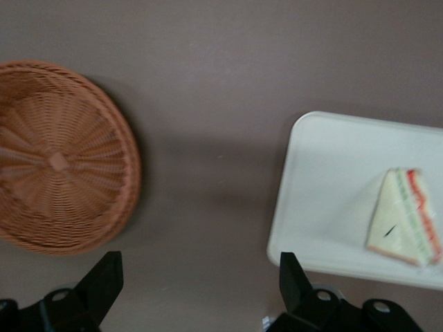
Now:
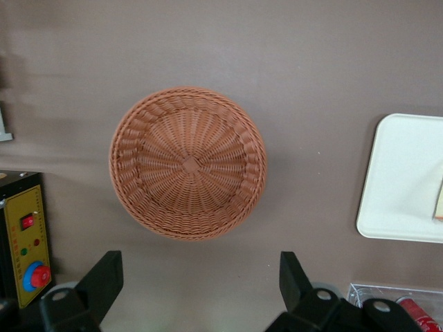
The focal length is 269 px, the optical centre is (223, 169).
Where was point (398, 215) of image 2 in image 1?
[321, 240]
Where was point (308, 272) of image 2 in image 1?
[212, 300]
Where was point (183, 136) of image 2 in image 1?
[47, 125]
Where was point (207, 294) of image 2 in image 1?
hidden
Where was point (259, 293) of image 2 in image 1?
[155, 320]
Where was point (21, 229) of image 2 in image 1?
out of view
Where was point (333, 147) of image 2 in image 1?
[237, 150]
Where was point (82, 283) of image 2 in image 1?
on the gripper
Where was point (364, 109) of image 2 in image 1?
[276, 104]
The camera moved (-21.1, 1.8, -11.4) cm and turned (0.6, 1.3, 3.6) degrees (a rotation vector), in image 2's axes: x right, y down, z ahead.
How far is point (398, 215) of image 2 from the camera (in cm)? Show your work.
Match in image 1: (321, 240)
Lens distortion: small
Corrected for the turn = (321, 240) rotated by (-0.6, -1.3, -3.6) degrees = (319, 236)
Shift in x = 319 - 398 = -79 px
Pixels from centre = 319 - 223 = 96 px
Depth = (focal length * move right - pixels from centre * move ahead) / shift = (269 * (-21.1) - 96 * (-11.4)) / (-79) = (-5675.9 - (-1094.4)) / (-79) = -4581.5 / (-79) = 58.0 cm
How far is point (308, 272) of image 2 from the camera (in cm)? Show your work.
Match in image 1: (212, 300)
Lens distortion: small
Corrected for the turn = (212, 300) rotated by (-0.6, -1.3, -3.6) degrees = (214, 304)
Shift in x = 214 - 308 = -94 px
Pixels from centre = 214 - 223 = -9 px
Depth = (focal length * move right - pixels from centre * move ahead) / shift = (269 * (-21.1) - (-9) * (-11.4)) / (-94) = (-5675.9 - 102.6) / (-94) = -5778.5 / (-94) = 61.5 cm
